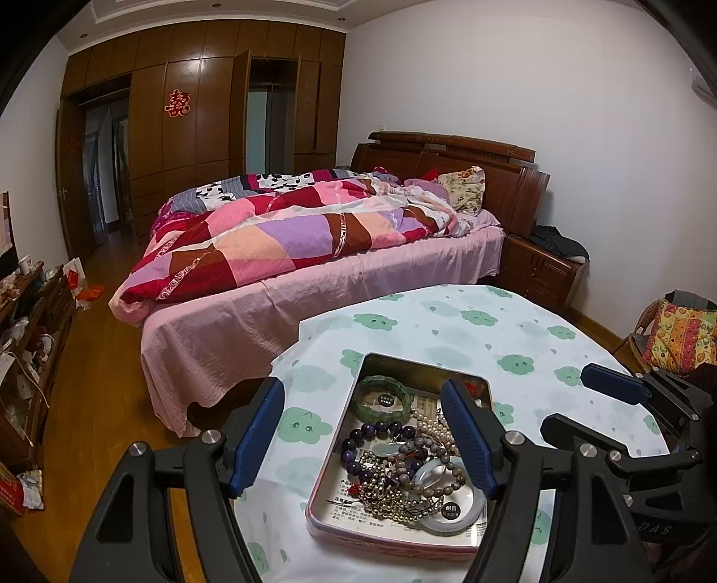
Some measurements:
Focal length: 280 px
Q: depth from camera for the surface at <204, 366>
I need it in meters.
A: 0.735 meters.
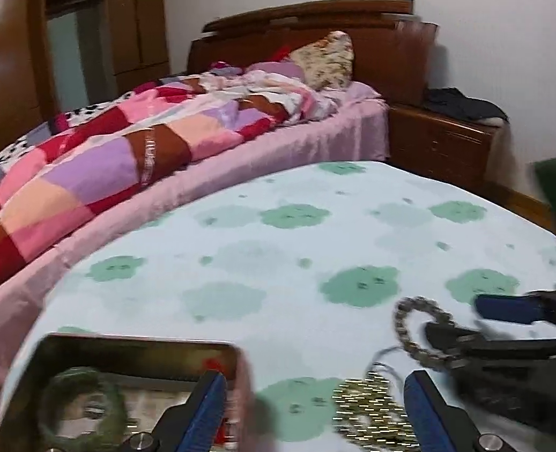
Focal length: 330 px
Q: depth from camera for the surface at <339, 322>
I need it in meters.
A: 0.227 meters.
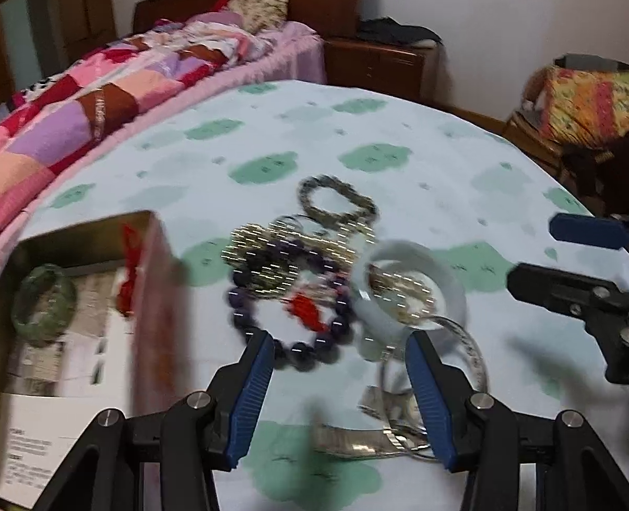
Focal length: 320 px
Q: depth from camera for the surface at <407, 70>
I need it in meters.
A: 1.280 meters.
